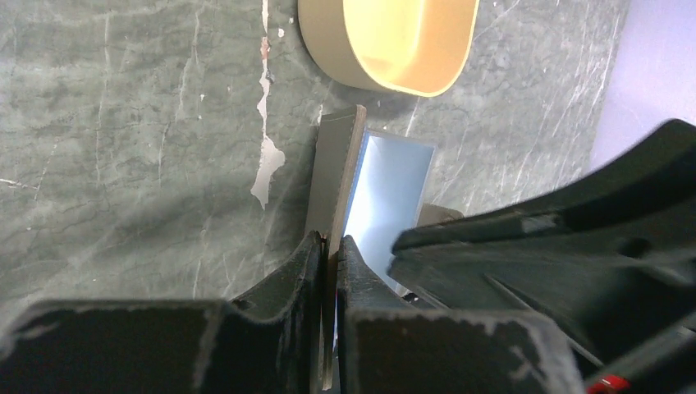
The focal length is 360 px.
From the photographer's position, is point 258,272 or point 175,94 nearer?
point 175,94

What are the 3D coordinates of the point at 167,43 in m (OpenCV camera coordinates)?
(-0.075, -0.065, 0.147)

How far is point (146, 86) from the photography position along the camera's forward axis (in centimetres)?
14.6

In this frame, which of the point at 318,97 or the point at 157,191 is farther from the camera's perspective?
the point at 318,97

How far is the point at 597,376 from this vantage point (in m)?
0.122

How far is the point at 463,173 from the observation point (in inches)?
12.92

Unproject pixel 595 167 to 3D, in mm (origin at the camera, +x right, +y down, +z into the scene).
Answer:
(440, -57, 622)

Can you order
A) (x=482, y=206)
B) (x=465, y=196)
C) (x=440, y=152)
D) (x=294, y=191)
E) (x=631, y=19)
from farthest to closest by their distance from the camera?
1. (x=631, y=19)
2. (x=482, y=206)
3. (x=465, y=196)
4. (x=440, y=152)
5. (x=294, y=191)

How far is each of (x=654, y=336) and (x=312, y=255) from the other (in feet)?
0.364

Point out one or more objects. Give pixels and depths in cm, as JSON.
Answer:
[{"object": "tan oval tin", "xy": [386, 41], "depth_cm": 22.3}]

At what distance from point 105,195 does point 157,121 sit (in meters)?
0.038

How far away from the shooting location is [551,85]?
40.9cm

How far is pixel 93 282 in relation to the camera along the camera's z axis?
151 millimetres

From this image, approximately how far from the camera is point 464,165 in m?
0.326

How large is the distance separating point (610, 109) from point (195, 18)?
0.673 m

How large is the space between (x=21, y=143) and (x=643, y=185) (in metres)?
0.223

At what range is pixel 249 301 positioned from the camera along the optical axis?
0.262 ft

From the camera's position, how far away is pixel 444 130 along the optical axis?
0.956ft
